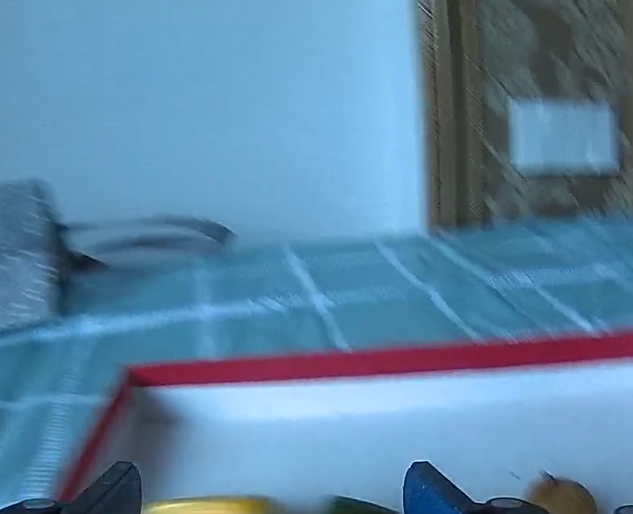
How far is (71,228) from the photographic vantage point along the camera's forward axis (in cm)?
52.8

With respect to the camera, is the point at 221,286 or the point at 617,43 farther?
the point at 617,43

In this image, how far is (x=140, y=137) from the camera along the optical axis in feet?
2.312

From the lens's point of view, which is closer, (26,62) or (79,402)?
(79,402)

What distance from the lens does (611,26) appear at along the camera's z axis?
0.734 metres

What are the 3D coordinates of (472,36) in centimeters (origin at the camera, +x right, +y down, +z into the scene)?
(19.6, -27.8, 68.8)

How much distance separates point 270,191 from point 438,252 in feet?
0.857

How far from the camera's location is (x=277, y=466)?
25.9 centimetres

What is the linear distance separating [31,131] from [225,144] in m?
0.247

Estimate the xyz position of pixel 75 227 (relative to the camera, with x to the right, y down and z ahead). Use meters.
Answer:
(-0.228, -0.032, 0.534)

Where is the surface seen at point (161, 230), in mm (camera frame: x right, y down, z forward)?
(-155, -28, 584)

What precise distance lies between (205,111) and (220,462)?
53.7 cm

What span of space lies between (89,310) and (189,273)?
0.369 feet

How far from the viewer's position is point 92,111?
68.3 cm

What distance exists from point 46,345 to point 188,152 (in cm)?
37.4

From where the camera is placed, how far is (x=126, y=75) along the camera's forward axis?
0.682 meters

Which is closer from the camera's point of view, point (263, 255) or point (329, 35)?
point (263, 255)

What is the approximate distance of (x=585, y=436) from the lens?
265 millimetres

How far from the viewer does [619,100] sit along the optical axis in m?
0.764

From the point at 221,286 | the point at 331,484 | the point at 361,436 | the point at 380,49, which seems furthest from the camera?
the point at 380,49

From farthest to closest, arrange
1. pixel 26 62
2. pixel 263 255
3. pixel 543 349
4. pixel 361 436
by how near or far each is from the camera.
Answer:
pixel 26 62 → pixel 263 255 → pixel 543 349 → pixel 361 436

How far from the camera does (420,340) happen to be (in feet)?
1.284

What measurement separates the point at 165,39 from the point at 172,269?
30.9 cm
